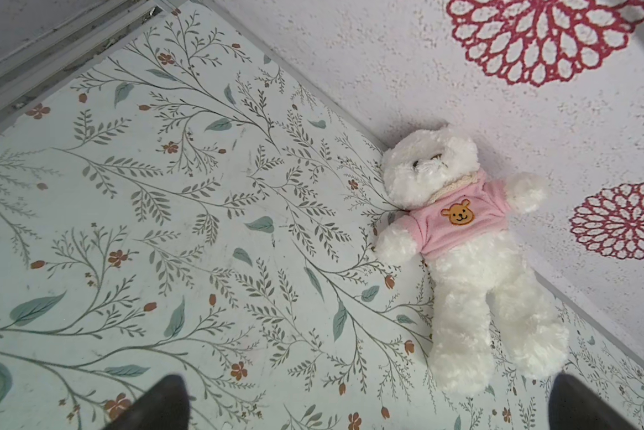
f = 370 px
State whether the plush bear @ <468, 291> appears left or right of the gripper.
right
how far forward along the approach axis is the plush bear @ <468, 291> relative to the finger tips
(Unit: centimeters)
around 27.6 cm
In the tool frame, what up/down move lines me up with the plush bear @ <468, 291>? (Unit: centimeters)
down: 22.0 cm
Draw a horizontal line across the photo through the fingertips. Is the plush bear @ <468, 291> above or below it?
above
